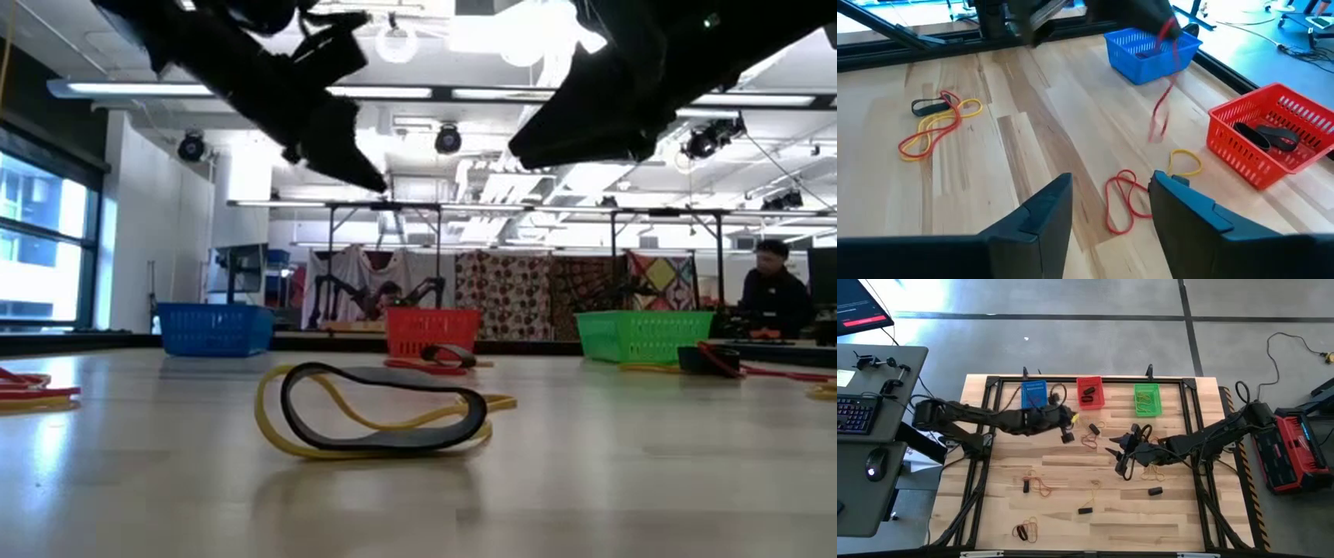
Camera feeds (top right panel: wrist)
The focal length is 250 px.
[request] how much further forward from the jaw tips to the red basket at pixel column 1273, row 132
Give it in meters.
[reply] roughly 0.231 meters
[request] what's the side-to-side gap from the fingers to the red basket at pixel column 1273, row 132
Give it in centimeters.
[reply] right: 24.2 centimeters
